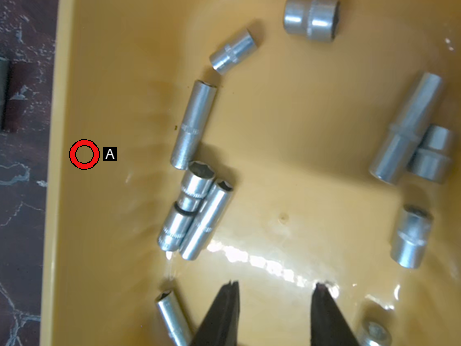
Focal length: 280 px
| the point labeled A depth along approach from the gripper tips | 3 cm |
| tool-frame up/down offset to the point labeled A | Up 3 cm |
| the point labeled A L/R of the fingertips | Left |
